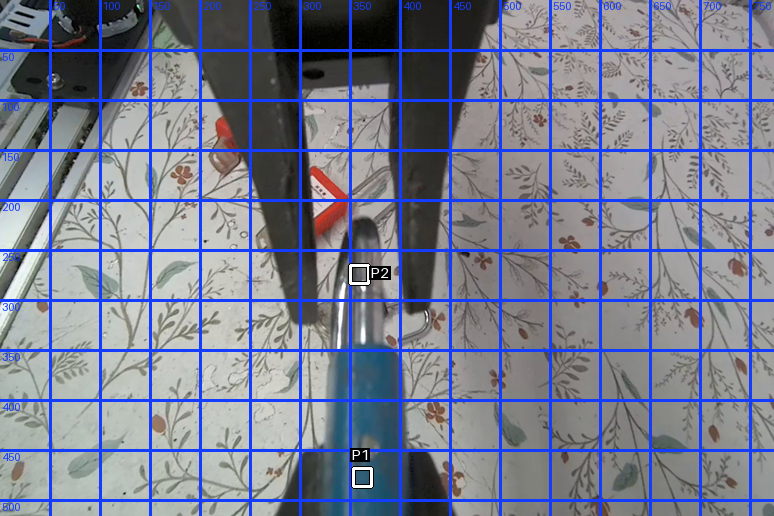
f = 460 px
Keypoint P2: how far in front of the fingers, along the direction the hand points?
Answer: 0.7 in
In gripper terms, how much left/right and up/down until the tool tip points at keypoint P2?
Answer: Left by 0.0 in, up by 1.4 in
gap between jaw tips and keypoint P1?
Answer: 1.1 in
